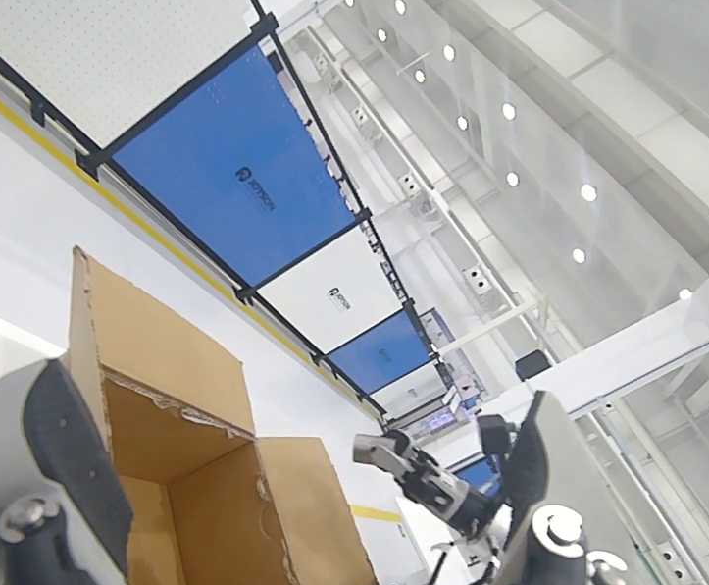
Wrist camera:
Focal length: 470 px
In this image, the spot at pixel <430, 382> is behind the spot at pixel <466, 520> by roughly 5.3 m.
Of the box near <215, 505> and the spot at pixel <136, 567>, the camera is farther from the box near <215, 505>.
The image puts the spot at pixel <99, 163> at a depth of 2.4 m.
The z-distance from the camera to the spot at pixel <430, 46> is 7.5 m.
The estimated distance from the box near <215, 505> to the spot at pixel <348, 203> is 2.9 m.
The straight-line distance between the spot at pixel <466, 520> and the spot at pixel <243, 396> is 0.3 m.
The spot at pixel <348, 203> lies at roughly 3.3 m from the camera.
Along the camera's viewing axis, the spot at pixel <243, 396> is 0.6 m out.
